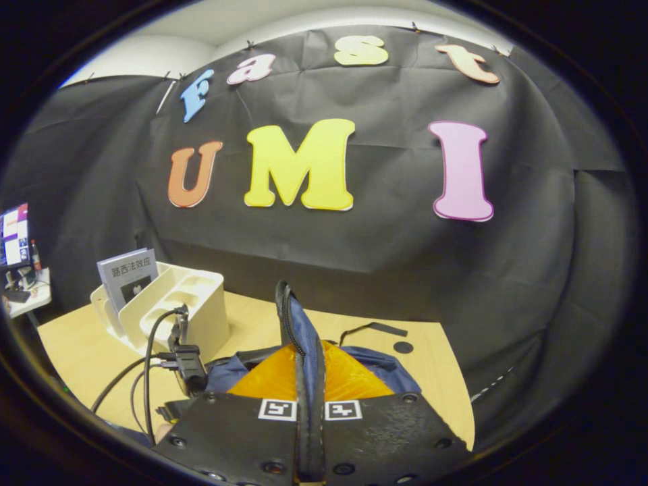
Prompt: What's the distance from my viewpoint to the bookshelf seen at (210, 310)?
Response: The picture puts the bookshelf seen at (210, 310) at a depth of 40.3 cm.

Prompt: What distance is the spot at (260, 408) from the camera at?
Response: The spot at (260, 408) has a depth from the camera of 5.6 cm.

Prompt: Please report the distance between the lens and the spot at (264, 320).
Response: The camera is separated from the spot at (264, 320) by 60.5 cm.

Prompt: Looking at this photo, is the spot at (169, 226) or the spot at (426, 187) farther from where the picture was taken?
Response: Between the spot at (169, 226) and the spot at (426, 187), the more distant from the lens is the spot at (169, 226).

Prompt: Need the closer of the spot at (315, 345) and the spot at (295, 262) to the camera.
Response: Of the spot at (315, 345) and the spot at (295, 262), nearest the camera position is the spot at (315, 345).

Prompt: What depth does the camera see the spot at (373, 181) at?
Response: From the lens, the spot at (373, 181) is about 55.1 cm away.

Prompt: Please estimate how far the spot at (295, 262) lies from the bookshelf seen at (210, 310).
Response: The distance from the spot at (295, 262) to the bookshelf seen at (210, 310) is 30.8 cm.

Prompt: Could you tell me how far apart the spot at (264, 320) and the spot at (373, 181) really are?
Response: The distance from the spot at (264, 320) to the spot at (373, 181) is 54.1 cm.

